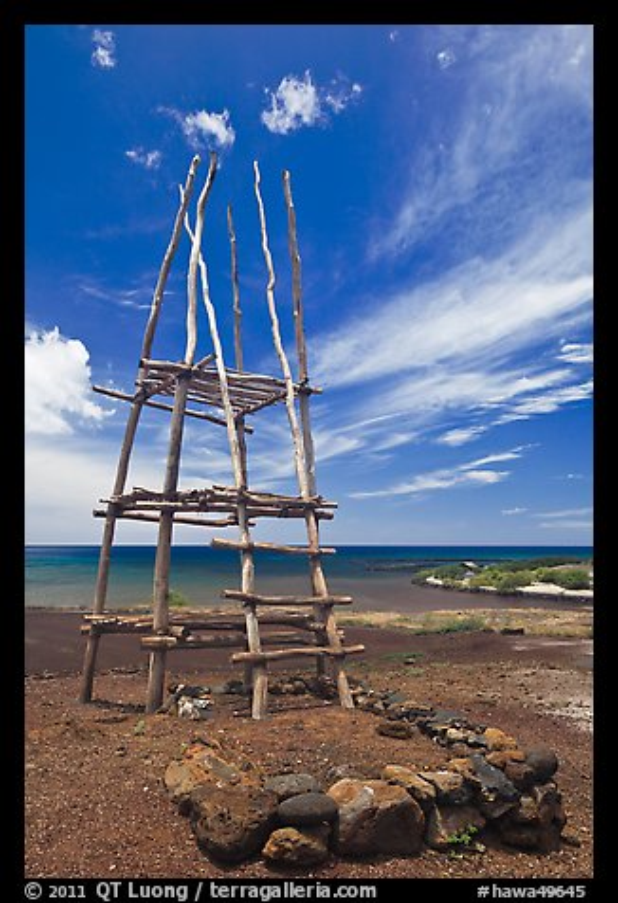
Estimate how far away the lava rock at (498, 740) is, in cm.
682.2
